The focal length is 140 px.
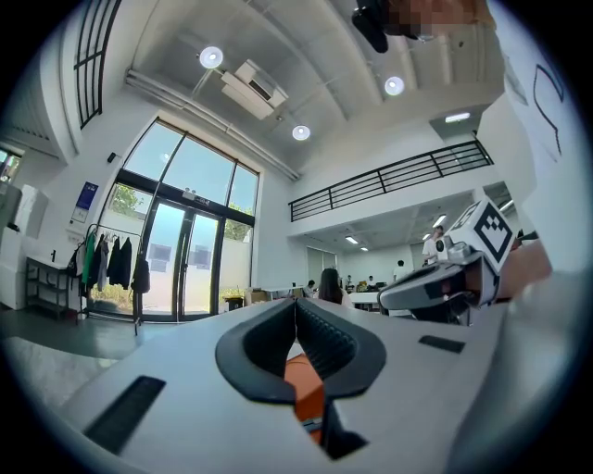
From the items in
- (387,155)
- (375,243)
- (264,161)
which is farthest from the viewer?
(375,243)

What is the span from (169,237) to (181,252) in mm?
384

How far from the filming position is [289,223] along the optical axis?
472.5 cm

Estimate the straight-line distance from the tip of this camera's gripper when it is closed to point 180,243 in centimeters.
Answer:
326.1

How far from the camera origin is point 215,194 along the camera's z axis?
3179mm

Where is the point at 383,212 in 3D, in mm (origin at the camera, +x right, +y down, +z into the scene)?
(2073, -457, 2930)

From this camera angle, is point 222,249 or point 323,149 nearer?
point 222,249

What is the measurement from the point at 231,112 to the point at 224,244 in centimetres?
400.0

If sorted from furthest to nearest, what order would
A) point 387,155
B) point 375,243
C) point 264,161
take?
point 375,243, point 264,161, point 387,155

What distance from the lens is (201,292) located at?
252.9cm

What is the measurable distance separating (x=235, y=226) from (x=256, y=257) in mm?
989

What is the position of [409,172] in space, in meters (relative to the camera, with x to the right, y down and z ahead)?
(2.854, -1.481, 2.748)

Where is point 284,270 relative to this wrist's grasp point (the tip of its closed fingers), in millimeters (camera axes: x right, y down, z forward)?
(-298, 1144, 4093)

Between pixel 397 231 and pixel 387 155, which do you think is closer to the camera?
pixel 387 155

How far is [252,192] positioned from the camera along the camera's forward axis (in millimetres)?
4185

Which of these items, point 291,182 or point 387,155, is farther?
point 291,182

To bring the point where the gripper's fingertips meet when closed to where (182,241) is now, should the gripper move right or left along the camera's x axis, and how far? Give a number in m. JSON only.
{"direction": "left", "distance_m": 2.310}

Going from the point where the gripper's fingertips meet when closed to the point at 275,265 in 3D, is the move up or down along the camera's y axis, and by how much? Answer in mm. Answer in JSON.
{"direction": "down", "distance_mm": 909}

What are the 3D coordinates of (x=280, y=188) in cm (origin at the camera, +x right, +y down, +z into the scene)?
(-48.8, -152.2, 472.6)

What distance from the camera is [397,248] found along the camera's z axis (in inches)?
241.29

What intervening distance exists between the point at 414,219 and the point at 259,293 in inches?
190.11

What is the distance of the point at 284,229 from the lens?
456.5 centimetres

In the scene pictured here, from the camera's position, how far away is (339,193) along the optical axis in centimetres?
387.9

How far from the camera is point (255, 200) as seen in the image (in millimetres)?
4176

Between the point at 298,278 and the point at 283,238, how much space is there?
4.844 ft

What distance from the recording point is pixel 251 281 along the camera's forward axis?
11.419 feet

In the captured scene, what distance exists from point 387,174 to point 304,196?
101.09 inches
